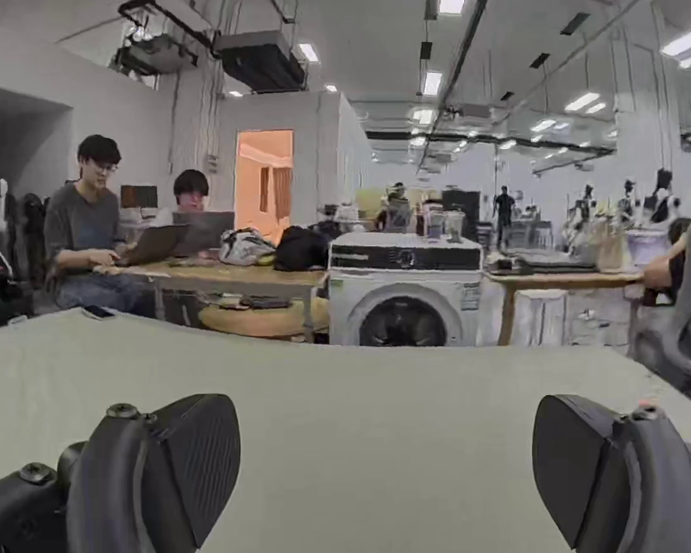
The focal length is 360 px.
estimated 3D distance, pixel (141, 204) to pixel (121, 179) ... 0.54 m.
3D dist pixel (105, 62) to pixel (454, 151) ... 7.39 m.
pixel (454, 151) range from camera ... 7.70 m.
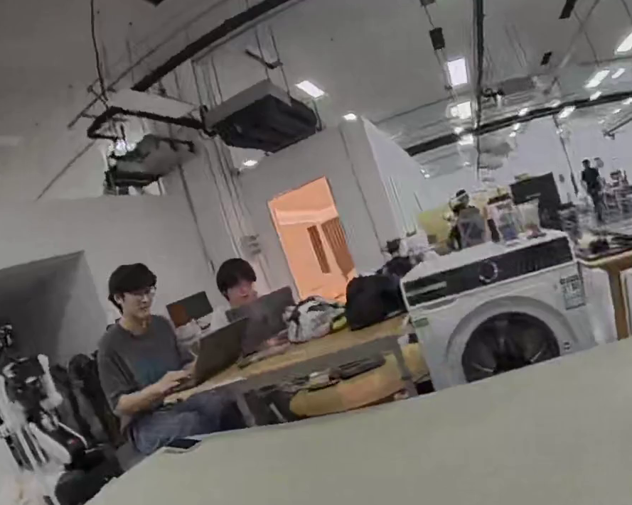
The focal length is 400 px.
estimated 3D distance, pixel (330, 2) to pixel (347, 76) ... 2.11 m.
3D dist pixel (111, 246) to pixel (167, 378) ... 4.33 m.
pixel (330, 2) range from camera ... 5.85 m.
